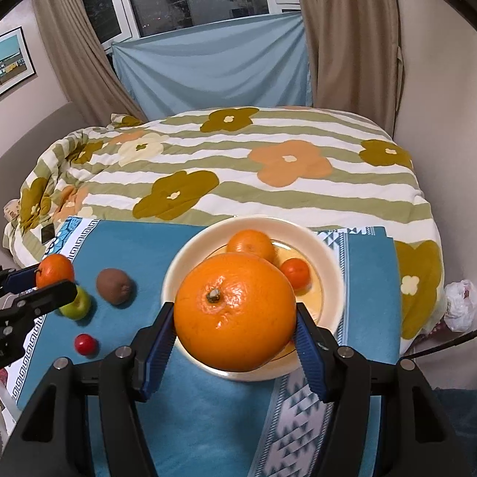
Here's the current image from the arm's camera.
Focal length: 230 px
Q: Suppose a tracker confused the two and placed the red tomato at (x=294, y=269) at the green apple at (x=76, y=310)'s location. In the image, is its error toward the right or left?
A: left
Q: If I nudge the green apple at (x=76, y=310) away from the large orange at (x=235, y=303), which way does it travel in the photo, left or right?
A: left
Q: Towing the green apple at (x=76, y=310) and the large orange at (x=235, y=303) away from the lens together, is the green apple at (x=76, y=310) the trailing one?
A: no
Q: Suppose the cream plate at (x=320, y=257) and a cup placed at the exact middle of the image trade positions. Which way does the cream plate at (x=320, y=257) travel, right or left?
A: left
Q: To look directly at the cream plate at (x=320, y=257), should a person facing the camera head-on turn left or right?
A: left
